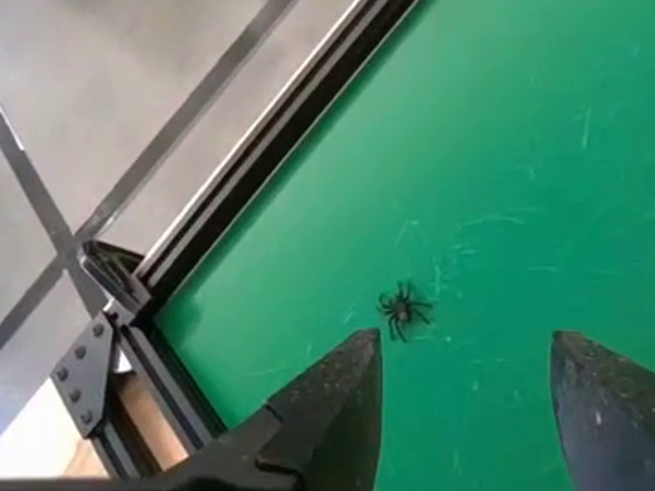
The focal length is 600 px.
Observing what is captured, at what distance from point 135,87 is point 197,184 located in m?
0.468

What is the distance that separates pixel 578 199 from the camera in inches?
11.76

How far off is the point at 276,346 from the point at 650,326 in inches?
8.47

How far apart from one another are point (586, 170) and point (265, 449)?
283mm

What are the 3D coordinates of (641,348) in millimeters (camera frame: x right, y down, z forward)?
(150, 49, 266)

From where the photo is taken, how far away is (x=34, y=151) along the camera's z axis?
2.097 metres

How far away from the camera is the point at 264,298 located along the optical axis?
0.389m

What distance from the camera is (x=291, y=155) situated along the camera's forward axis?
0.408 m

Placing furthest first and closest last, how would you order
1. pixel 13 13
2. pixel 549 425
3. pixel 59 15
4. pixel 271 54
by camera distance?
pixel 13 13 → pixel 59 15 → pixel 271 54 → pixel 549 425

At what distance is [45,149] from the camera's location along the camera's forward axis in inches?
81.31

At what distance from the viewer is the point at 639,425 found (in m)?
0.067

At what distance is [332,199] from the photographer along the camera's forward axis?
382mm

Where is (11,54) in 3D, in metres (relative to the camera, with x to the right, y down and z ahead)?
(-1.112, -0.684, 2.308)

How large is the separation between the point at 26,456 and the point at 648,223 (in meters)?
0.450

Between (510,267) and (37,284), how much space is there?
185.5 cm

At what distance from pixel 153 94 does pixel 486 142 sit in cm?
167.8

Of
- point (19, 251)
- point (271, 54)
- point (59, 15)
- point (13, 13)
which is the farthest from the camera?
point (13, 13)

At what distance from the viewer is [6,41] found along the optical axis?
92.52 inches

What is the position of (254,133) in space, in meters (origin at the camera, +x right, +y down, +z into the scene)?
(-0.046, -0.074, 0.407)

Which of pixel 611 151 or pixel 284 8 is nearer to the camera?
pixel 611 151

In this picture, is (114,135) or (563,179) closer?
(563,179)

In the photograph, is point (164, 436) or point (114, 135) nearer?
point (164, 436)

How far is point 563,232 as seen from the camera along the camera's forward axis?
0.299 metres
